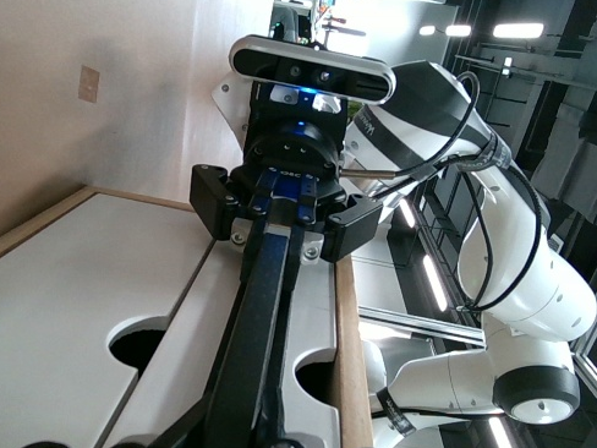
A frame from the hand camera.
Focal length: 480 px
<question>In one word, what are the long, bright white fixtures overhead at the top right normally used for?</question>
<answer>Lighting</answer>
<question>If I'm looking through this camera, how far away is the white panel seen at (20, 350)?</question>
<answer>Roughly 18.9 centimeters from the viewpoint.</answer>
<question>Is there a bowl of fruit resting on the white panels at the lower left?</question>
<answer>No, there is no bowl of fruit on the white panels.</answer>
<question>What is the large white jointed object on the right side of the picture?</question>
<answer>It is a robot arm.</answer>
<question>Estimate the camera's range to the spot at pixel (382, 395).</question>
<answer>Close to 76.0 centimeters.</answer>
